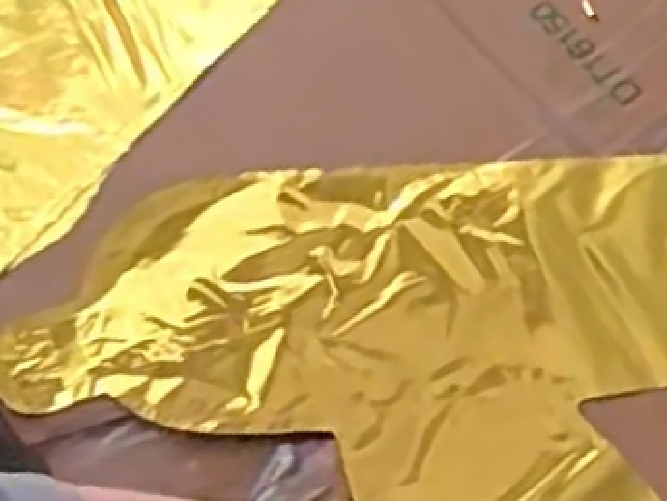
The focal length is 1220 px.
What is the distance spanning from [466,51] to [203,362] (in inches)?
7.02

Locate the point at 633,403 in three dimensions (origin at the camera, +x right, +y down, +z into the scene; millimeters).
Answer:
(114, 58, 465)

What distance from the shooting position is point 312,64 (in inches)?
21.25

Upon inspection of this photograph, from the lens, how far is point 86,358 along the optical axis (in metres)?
0.486

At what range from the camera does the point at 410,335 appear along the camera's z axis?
0.483 metres

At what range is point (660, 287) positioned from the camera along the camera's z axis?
483 millimetres

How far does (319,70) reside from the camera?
1.763 ft

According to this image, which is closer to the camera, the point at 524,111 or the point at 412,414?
the point at 412,414

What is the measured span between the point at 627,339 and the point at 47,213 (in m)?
0.247

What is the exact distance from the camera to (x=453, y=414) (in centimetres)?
47.1

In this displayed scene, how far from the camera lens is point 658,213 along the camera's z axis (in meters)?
0.494

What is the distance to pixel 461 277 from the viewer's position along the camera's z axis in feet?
1.609

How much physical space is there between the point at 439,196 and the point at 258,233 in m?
0.076

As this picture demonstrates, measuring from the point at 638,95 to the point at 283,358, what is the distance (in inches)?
7.59

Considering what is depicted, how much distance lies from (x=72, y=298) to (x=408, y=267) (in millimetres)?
135

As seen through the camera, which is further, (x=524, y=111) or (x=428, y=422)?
(x=524, y=111)

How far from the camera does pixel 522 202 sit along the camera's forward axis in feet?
1.642

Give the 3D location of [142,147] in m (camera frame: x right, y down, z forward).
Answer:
(-0.082, -0.044, 0.529)

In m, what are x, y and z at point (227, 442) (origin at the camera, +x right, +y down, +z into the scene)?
(-0.040, 0.072, 0.473)

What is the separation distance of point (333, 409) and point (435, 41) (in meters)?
0.171

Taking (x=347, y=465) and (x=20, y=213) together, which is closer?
(x=347, y=465)
